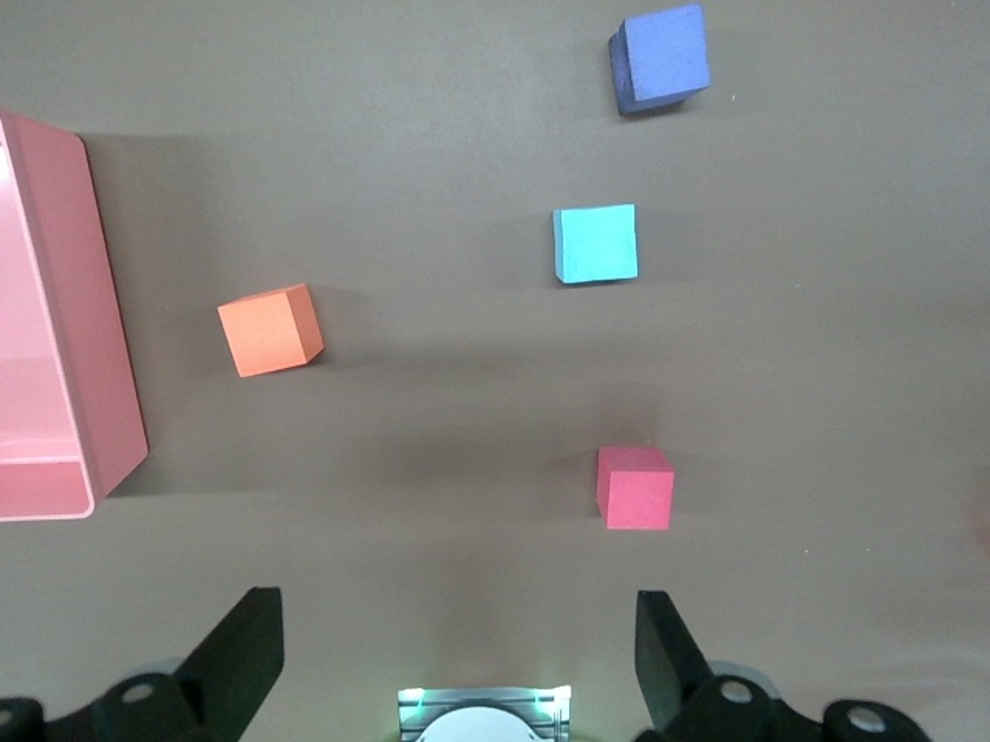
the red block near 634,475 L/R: right
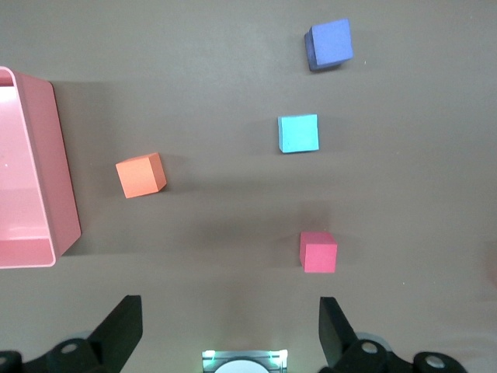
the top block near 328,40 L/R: right
